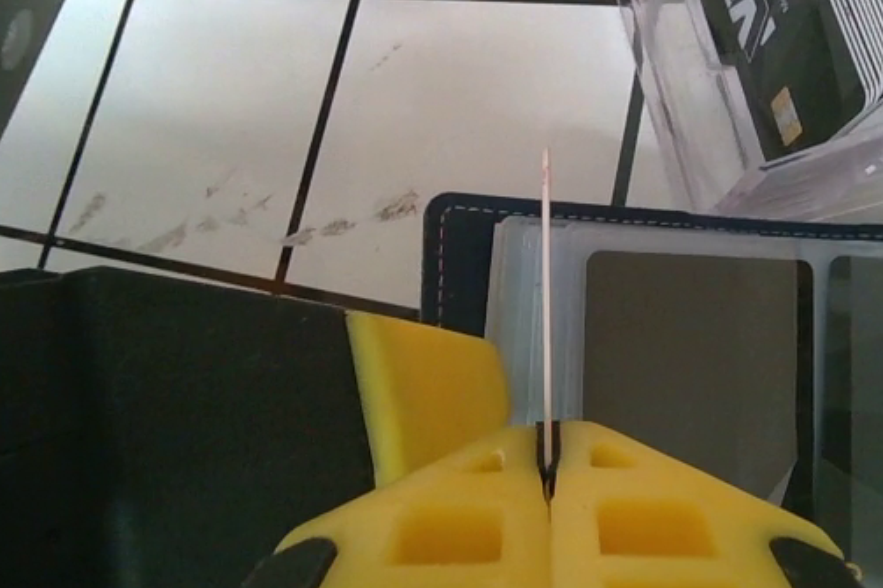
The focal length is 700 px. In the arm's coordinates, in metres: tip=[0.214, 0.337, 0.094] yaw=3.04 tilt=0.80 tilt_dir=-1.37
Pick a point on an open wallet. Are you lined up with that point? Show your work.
Open wallet: at (694, 344)
Where the gripper would land if it went straight down: (650, 444)
Gap right in the picture ≈ 0.016 m
Gap up in the picture ≈ 0.021 m
Picture right, in the arm's axes = (cos(yaw), sin(yaw)) = (cos(3.04), sin(3.04)) = (-0.995, 0.101)
Picture up, in the arm's axes = (-sin(yaw), cos(yaw)) = (-0.101, -0.995)
Move = gap right × picture right + gap up × picture up = 0.016 × (-0.995, 0.101) + 0.021 × (-0.101, -0.995) = (-0.018, -0.019) m
Goal = tip + move = (0.214, 0.337) + (-0.018, -0.019) = (0.196, 0.318) m
Length of the move = √((-0.018)² + (-0.019)²) = 0.026 m
Lined up (within 0.02 m)? 0.026 ≥ 0.02, so no
